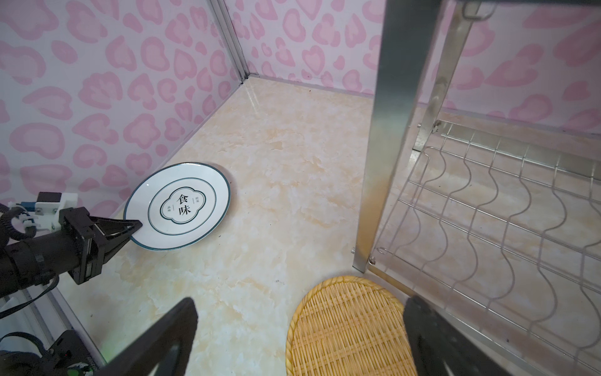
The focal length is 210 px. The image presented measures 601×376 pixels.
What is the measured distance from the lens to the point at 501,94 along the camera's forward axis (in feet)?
1.41

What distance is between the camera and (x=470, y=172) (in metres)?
0.39

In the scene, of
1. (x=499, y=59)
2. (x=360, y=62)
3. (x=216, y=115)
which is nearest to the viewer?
(x=499, y=59)

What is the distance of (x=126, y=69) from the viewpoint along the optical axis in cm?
50.4

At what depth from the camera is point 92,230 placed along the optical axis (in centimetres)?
31.3

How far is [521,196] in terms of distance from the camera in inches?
13.85

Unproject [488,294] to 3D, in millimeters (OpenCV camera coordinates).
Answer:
(266, 138, 293)

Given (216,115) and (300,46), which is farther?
(216,115)

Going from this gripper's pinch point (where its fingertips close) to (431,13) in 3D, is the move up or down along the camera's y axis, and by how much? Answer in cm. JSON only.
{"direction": "up", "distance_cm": 10.7}

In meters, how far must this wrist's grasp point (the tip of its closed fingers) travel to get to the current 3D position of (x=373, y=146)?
0.10

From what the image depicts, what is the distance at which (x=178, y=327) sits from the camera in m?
0.08

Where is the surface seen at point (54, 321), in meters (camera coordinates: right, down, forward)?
(-0.454, 0.231, 0.390)

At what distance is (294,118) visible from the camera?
1.858 ft

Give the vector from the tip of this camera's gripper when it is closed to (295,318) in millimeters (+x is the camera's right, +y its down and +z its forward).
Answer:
(-4, 125, 210)

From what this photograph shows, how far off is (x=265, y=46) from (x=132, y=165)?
505mm

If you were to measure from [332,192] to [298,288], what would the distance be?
181 millimetres

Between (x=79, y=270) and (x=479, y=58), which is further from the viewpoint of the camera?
(x=479, y=58)

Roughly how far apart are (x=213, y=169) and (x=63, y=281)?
0.37 meters

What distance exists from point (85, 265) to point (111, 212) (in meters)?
0.33

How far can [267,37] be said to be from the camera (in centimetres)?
62.4

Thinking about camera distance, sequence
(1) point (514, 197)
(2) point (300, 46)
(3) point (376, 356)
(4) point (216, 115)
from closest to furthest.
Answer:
(3) point (376, 356)
(1) point (514, 197)
(2) point (300, 46)
(4) point (216, 115)

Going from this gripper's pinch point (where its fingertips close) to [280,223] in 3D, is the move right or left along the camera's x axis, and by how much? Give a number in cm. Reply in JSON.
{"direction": "left", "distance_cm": 3.5}

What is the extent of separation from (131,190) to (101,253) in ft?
1.12

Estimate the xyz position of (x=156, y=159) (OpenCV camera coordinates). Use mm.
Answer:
(-425, -82, 629)

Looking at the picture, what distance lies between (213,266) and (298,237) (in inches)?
6.52

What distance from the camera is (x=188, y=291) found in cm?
37.5
